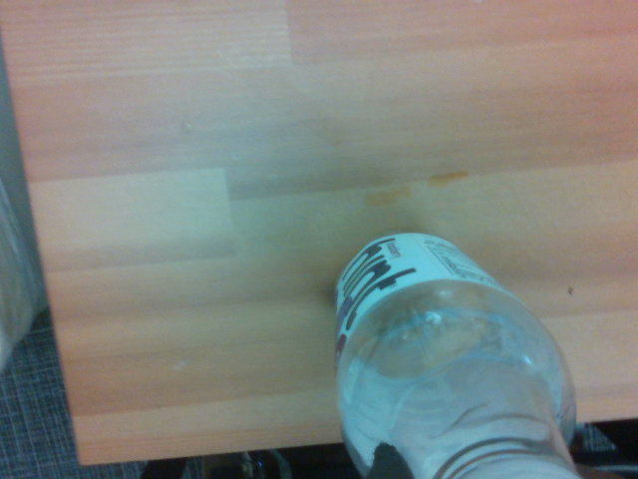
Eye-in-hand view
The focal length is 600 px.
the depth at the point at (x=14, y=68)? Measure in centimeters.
28.5

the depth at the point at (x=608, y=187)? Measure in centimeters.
30.4

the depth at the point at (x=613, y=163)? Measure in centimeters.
30.2

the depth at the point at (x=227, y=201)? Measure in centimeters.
29.7

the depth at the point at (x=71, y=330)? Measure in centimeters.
30.3

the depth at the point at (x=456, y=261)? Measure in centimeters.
24.6

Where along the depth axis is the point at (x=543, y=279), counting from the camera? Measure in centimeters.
30.9

